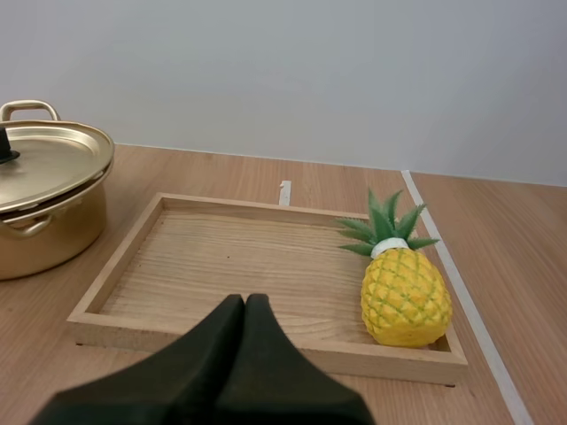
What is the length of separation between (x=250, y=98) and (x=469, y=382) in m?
0.38

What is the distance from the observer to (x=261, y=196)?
15.95 inches

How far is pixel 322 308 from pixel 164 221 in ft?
0.58

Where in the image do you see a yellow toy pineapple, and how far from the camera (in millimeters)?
(405, 295), 210 millimeters

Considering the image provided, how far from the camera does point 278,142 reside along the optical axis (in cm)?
47.2

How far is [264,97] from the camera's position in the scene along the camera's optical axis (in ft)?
1.43

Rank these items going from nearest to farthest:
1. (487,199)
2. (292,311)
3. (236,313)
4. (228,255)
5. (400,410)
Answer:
1. (236,313)
2. (400,410)
3. (292,311)
4. (228,255)
5. (487,199)

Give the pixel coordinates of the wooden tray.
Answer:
(222, 266)

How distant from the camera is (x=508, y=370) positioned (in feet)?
0.80

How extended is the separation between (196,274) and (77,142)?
0.18 meters

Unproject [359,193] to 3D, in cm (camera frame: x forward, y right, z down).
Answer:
(42.6, 9.1, -2.8)

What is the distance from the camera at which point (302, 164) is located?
1.571 ft

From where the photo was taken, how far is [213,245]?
0.32 metres

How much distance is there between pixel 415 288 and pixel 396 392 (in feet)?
0.24

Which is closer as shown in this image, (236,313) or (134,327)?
(236,313)

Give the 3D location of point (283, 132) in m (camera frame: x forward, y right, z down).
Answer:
(0.462, -0.002, -0.113)

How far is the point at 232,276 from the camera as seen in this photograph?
11.21 inches

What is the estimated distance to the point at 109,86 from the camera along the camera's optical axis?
0.44 m

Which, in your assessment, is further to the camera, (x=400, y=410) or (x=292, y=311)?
(x=292, y=311)
